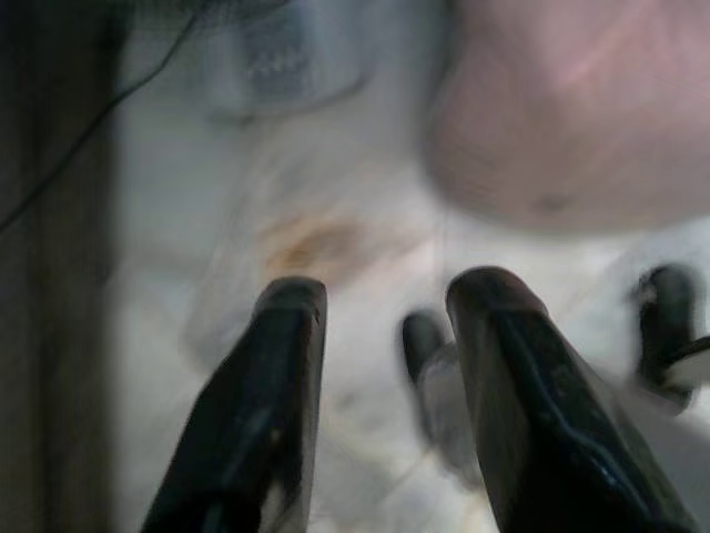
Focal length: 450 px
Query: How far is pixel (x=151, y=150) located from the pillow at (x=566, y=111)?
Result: About 56.3 cm
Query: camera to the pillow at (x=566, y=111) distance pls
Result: About 35.9 cm
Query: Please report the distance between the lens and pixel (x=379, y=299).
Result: About 61.9 cm
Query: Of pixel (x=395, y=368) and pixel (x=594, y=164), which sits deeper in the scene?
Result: Pixel (x=395, y=368)
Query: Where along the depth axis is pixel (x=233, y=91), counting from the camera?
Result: About 58.9 cm
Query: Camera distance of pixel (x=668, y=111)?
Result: About 34.0 cm
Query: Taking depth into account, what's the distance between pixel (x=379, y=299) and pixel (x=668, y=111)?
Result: About 38.3 cm
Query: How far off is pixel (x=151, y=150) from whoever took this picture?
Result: About 66.5 cm
